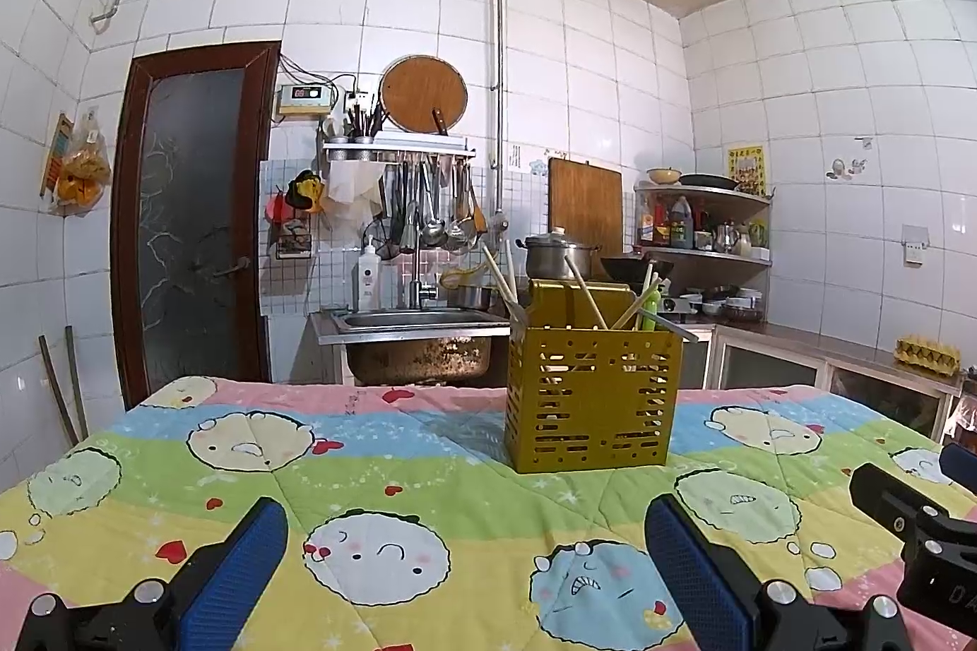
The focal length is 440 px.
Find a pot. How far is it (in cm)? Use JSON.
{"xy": [547, 253], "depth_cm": 148.6}
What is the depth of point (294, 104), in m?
1.309
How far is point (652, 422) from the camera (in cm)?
38.1
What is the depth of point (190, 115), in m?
1.212
